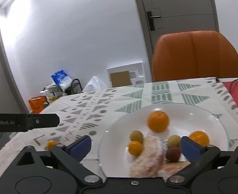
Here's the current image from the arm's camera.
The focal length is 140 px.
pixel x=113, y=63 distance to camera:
70.4 in.
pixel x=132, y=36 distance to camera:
62.1 in.
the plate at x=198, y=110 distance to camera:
9.5 in.
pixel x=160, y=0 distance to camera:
50.9 in.
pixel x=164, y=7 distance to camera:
51.7 in.
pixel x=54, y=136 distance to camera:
13.9 in.
